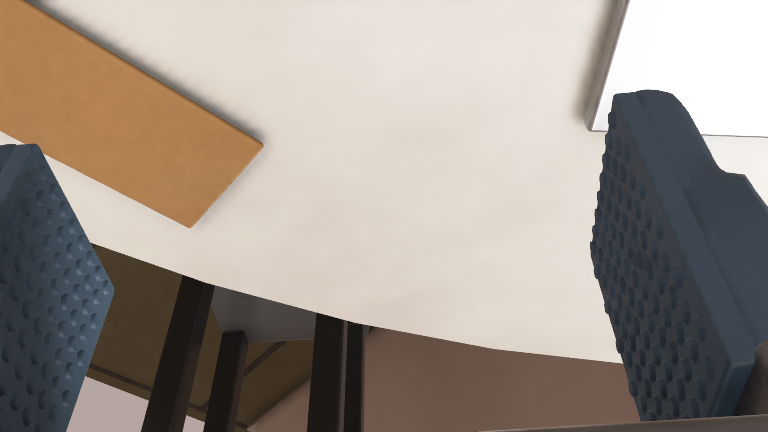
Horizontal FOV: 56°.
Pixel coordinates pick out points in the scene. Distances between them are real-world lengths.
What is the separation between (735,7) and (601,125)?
6.1 cm

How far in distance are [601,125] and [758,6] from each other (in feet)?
0.22

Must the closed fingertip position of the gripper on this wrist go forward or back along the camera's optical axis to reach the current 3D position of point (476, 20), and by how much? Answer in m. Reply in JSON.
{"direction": "forward", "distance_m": 0.128}

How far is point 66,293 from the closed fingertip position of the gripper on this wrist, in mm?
50

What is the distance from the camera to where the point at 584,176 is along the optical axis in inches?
12.18

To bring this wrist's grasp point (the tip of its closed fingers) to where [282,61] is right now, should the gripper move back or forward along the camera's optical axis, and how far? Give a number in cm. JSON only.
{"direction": "forward", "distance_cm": 13.9}

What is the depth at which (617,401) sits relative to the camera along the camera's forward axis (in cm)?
96.5

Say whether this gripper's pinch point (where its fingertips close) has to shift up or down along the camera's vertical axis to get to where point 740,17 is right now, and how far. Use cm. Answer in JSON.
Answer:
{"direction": "up", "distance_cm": 6.6}

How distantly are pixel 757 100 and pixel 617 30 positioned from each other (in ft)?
0.22

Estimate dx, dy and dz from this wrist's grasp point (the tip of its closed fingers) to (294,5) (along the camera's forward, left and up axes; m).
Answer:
(0.124, 0.023, 0.072)

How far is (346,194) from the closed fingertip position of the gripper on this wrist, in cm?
18.5

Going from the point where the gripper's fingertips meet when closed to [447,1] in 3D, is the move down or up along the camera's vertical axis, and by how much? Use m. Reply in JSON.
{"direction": "up", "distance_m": 0.073}

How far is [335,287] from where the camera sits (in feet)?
1.17

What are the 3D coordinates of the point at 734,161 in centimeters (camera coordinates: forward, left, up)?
(30.4, -14.8, 2.3)

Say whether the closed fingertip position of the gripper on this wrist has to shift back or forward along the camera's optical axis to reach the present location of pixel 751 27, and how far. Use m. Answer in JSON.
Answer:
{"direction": "forward", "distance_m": 0.122}

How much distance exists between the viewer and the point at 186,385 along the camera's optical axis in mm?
621

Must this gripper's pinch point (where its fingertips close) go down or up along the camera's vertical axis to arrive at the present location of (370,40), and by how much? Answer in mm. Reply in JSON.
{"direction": "up", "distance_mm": 62}

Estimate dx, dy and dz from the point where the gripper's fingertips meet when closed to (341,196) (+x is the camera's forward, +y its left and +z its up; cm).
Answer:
(18.5, 1.0, 0.6)

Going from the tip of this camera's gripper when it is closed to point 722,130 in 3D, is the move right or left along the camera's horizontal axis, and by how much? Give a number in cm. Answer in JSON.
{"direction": "right", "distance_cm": 14.2}

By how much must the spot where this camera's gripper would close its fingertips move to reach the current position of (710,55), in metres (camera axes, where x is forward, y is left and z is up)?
(0.130, -0.127, 0.055)
